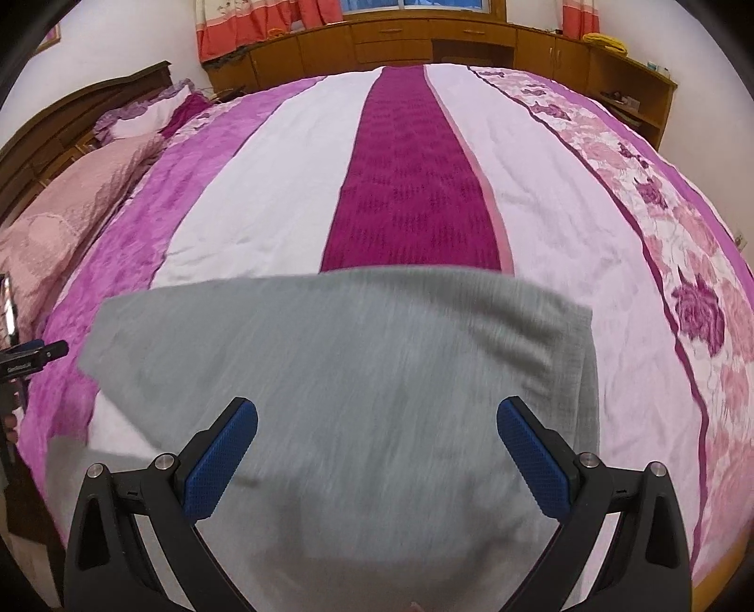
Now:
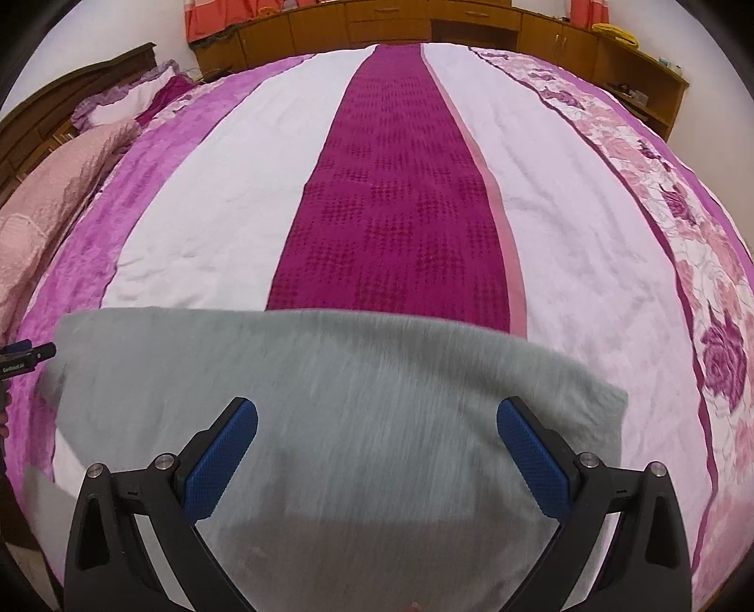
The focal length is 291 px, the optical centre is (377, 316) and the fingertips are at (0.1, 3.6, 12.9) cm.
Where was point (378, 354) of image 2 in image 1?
[408, 295]
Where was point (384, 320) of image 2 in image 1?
[413, 270]
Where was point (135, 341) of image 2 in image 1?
[194, 308]
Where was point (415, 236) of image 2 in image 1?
[430, 222]
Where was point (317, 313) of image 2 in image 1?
[362, 270]
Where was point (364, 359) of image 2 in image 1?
[398, 299]
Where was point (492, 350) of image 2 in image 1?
[488, 281]
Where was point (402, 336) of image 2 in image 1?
[425, 280]
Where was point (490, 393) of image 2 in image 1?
[490, 315]
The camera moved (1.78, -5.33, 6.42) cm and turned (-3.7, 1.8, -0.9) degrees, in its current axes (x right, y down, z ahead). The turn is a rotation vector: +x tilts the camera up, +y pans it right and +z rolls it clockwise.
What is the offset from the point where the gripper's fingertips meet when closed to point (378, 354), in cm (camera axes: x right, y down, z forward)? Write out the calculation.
Same point in image 1: (408, 295)
Lens distortion: small
Corrected for the turn = (408, 295) rotated by (3.7, -1.8, 0.9) degrees = (399, 277)
Disparity in y = 277 - 354 = -77 px
Pixels from centre = 277 - 316 = -39 px
Depth = (focal length · move down - pixels from centre · move ahead) / disparity = (291 · (-5.33) - (-39) · 6.42) / (-77) = (-1551.03 - (-250.38)) / (-77) = -1300.65 / (-77) = 16.9 cm
Right of the camera = (x - centre x) · depth / focal length = (378 - 377) · 16.9 / 291 = 0.1 cm
Down from the camera = (y - centre y) · depth / focal length = (354 - 316) · 16.9 / 291 = 2.2 cm
From the fingertips = (right, down, depth) - fingertips = (0.1, 2.2, 16.9) - (0.1, 3.6, 12.9) = (0.0, -1.4, 4.0) cm
Between the fingers? no
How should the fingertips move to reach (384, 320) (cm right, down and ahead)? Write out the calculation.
Same point in image 1: (413, 270)
Lens distortion: small
Corrected for the turn = (413, 270) rotated by (3.7, -1.8, 0.9) degrees = (405, 251)
Disparity in y = 251 - 320 = -69 px
Pixels from centre = 251 - 316 = -65 px
Depth = (focal length · move down - pixels from centre · move ahead) / disparity = (291 · (-5.33) - (-65) · 6.42) / (-69) = (-1551.03 - (-417.3)) / (-69) = -1133.73 / (-69) = 16.4 cm
Right of the camera = (x - centre x) · depth / focal length = (384 - 377) · 16.4 / 291 = 0.4 cm
Down from the camera = (y - centre y) · depth / focal length = (320 - 316) · 16.4 / 291 = 0.2 cm
From the fingertips = (right, down, depth) - fingertips = (0.4, 0.2, 16.4) - (0.1, 3.6, 12.9) = (0.3, -3.4, 3.5) cm
Between the fingers? no
